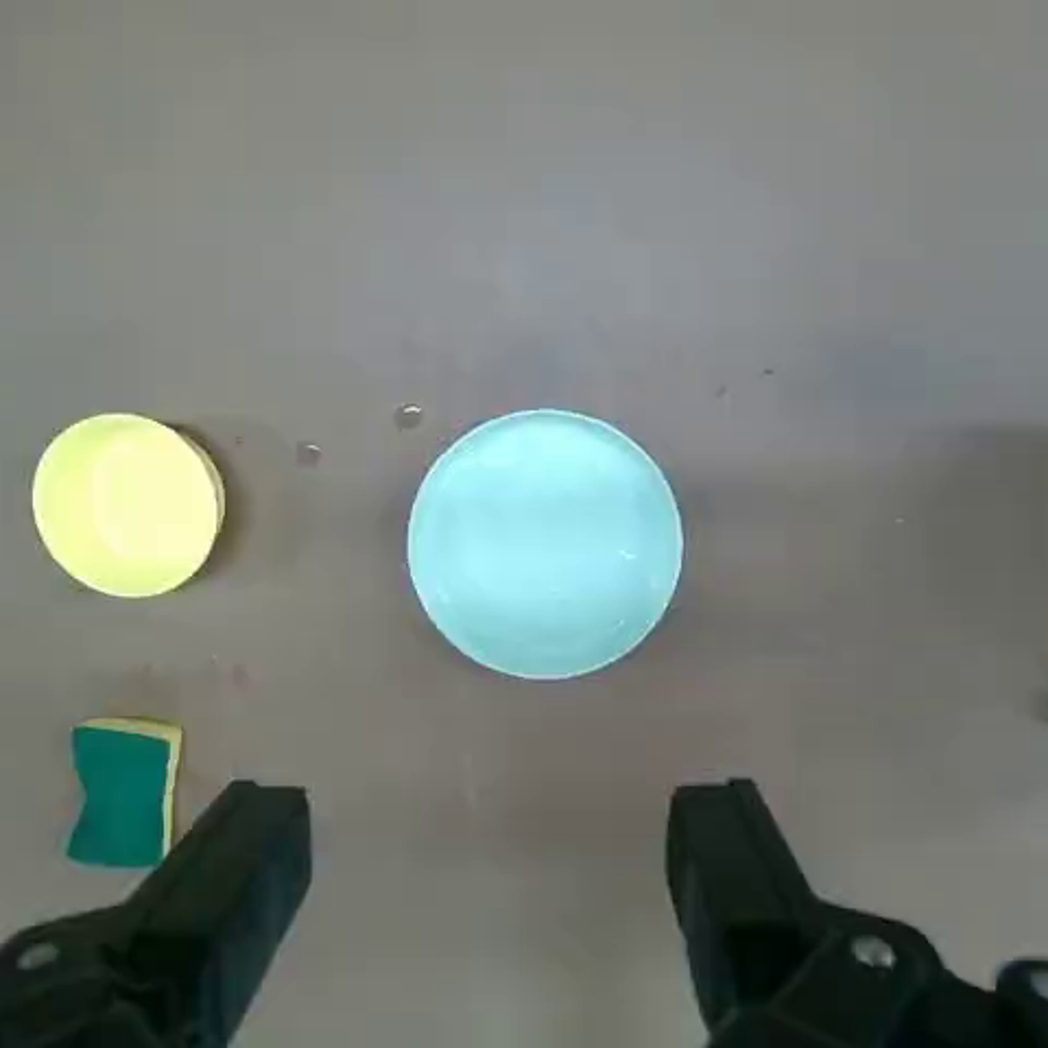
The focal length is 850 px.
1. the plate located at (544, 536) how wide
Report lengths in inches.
7.2 inches
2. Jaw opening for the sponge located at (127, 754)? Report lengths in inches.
2.5 inches
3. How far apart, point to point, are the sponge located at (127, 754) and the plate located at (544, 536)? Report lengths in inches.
13.3 inches
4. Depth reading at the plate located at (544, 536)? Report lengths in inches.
22.9 inches
